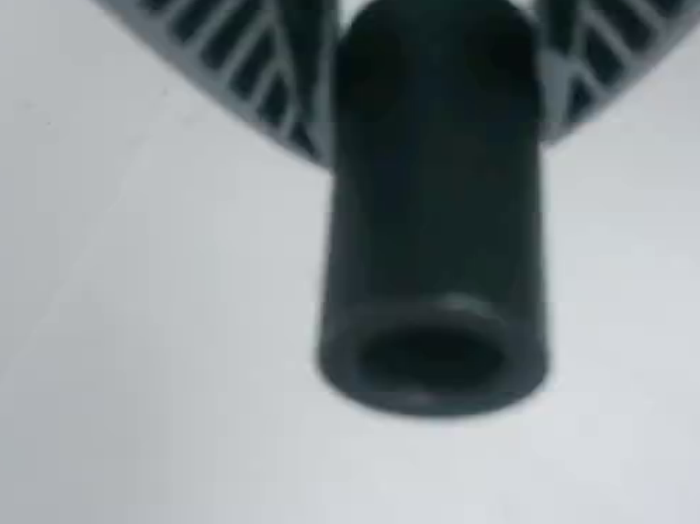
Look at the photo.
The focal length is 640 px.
(1) Tell me if the point at (80,66) is beyond 0.2 m from the camera. Yes or no?
Solution: Yes.
(2) What's the as-the-crow-flies distance from the point at (165,512) to the point at (516,427)? (Unit: metres)
Solution: 0.162 m.
(3) How far from the camera would you say the point at (173,263) is? (Unit: metres)
Solution: 0.280 m.
(4) The point at (384,455) — depth? (Unit: metres)
Solution: 0.291 m.
(5) For this image, determine the depth of the point at (176,180). (Unit: metres)
Solution: 0.278 m.
(6) At what distance from the camera does the point at (165,512) appear? (Unit: metres)
Solution: 0.286 m.
(7) How much distance lies between the point at (569,510) and the point at (80,66), point to point? (Unit: metres)
Solution: 0.295 m.
